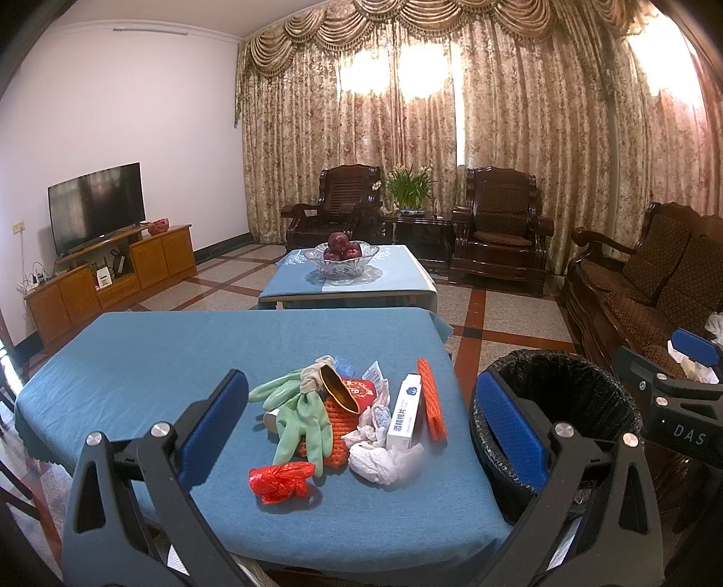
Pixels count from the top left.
ok so point (460, 464) and point (449, 253), which one is further away from the camera in this shot Point (449, 253).
Answer this for the image: point (447, 449) closer to the camera than point (401, 210)? Yep.
please estimate depth for point (171, 128)
No need to be exact. Around 2.3 m.
Quick check: how far is point (171, 128) from point (207, 224)? No need to be exact. Around 1.4 m.
Point (207, 224) is how far from the camera? No need to be exact. Around 3.2 m.
What is the true 3D distance from point (248, 182) to point (401, 210)? No need to be exact. Around 2.6 m.
Point (248, 182) is how far from the camera? No need to be exact. Around 3.7 m.
